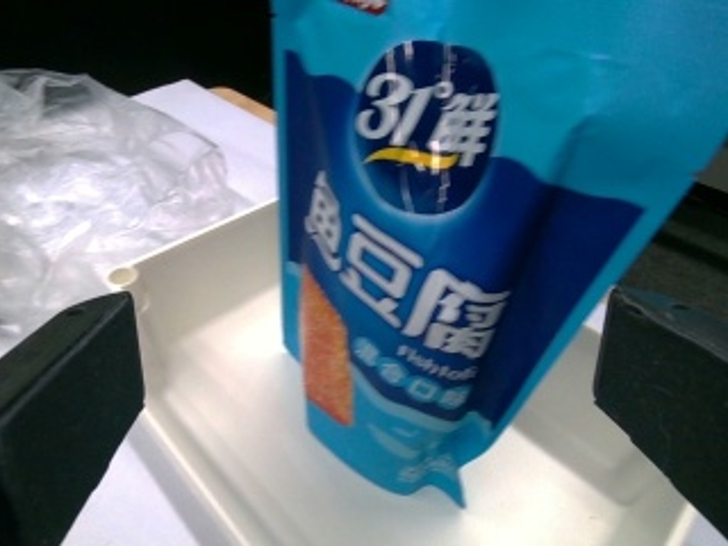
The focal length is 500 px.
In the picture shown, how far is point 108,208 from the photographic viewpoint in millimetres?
450

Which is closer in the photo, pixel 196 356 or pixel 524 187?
pixel 524 187

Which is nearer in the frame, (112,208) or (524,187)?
(524,187)

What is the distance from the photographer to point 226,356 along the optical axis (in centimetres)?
34.6

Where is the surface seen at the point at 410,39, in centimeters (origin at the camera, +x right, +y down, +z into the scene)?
(1.6, -8.0, 17.0)

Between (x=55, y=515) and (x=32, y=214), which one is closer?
(x=55, y=515)

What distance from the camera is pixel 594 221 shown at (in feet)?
0.520

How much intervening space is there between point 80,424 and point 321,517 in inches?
9.22

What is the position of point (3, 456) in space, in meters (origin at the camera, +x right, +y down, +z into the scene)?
(-0.042, 0.021, 0.054)

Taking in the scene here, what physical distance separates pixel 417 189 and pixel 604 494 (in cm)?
23.5

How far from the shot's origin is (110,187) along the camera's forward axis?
475mm

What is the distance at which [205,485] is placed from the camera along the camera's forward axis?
0.275m

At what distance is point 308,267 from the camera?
26.1 cm

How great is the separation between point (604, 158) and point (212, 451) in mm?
258

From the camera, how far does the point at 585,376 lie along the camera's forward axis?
1.004ft

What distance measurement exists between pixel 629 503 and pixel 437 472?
12.0cm

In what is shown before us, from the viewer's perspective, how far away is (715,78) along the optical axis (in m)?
0.131

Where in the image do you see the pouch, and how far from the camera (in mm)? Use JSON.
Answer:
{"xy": [458, 262], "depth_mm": 183}
